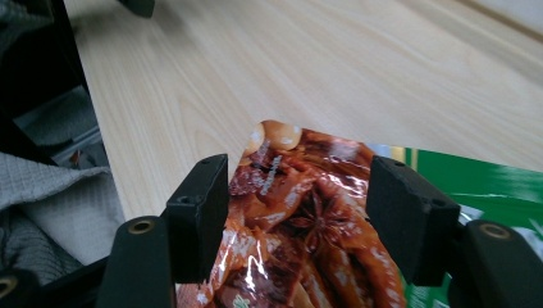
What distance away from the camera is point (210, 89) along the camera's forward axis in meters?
0.224

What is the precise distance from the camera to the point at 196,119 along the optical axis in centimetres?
21.0

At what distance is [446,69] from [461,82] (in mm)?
14

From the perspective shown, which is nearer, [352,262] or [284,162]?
[352,262]

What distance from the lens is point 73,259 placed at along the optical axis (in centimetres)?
24.3

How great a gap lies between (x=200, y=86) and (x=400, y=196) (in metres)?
0.189

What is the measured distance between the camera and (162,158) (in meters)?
0.199

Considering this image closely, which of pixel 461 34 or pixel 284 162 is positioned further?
pixel 461 34

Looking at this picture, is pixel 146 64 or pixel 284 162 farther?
pixel 146 64

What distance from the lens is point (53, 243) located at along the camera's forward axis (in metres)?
0.243

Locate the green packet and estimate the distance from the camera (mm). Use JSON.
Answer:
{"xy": [493, 186], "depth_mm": 129}

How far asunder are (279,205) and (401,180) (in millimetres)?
78

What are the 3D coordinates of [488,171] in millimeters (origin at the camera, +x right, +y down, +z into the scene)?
(104, 8, 133)

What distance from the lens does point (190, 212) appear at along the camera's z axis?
6.7 cm

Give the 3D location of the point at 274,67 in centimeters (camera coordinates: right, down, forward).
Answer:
(0.3, -6.8, 22.0)

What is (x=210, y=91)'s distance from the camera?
222 millimetres

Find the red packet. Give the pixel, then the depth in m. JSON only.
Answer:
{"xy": [301, 180], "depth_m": 0.151}

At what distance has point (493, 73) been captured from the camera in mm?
172
